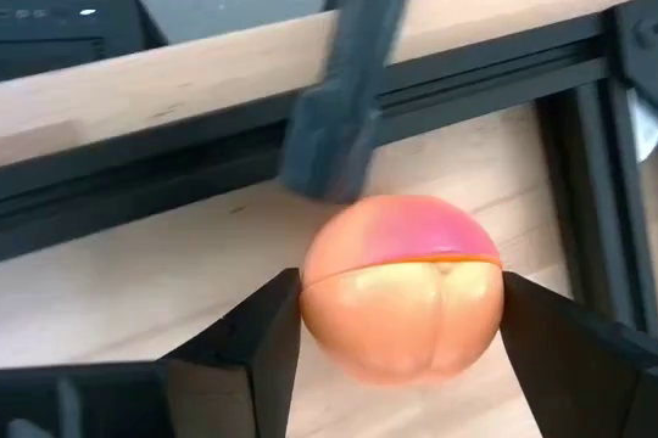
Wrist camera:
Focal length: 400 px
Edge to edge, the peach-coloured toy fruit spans 1.9 inches.
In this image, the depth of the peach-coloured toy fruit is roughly 3.4 inches.
